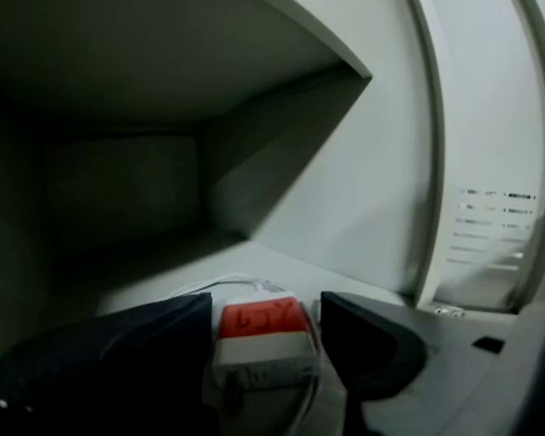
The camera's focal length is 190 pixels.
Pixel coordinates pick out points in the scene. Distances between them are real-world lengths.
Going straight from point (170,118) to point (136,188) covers 15.3 cm.
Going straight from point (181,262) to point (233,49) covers 25.1 cm.
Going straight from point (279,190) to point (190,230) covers 22.9 cm.
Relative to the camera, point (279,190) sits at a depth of 23.6 cm.
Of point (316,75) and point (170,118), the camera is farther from point (170,118).
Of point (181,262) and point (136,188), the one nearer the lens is point (181,262).
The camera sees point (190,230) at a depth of 36.9 cm.
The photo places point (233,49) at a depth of 9.3 cm.
